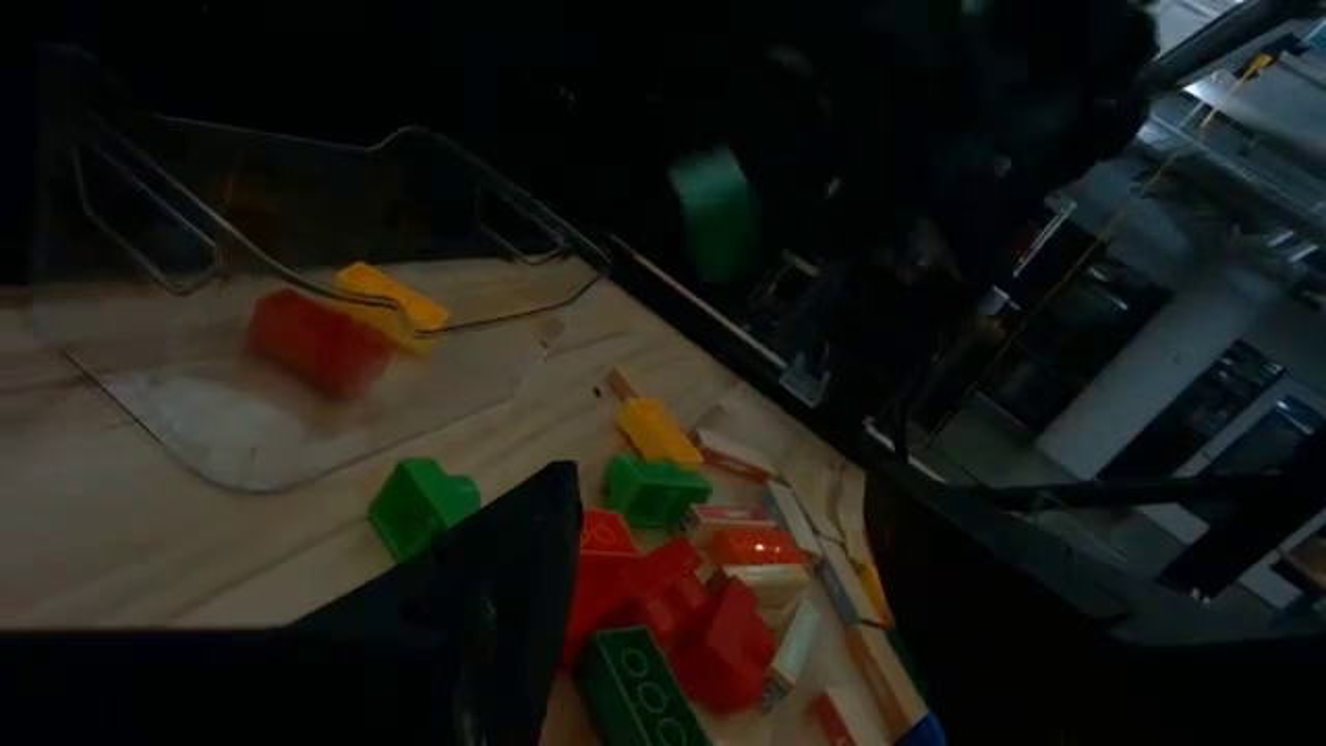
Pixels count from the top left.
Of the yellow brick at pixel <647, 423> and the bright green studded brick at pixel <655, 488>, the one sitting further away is the yellow brick.
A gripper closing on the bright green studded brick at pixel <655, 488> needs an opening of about 4.1 cm.
